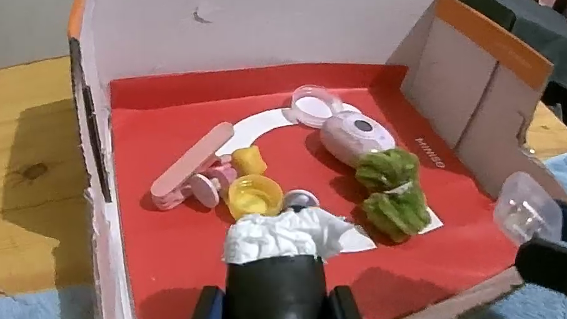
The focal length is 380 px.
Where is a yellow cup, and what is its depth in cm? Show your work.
Pixel: (252, 193)
Edges: (225, 199), (282, 193)
Apparent span = √((282 - 225)² + (199 - 193)²) = 57 px
Real span ≈ 3.2 cm
Depth = focal length × real span / apparent span = 380 × 3.2 / 57 = 21.3 cm
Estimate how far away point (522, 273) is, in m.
0.126
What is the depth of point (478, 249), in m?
0.222
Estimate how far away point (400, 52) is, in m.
0.313
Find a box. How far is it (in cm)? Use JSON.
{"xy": [471, 77], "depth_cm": 27.1}
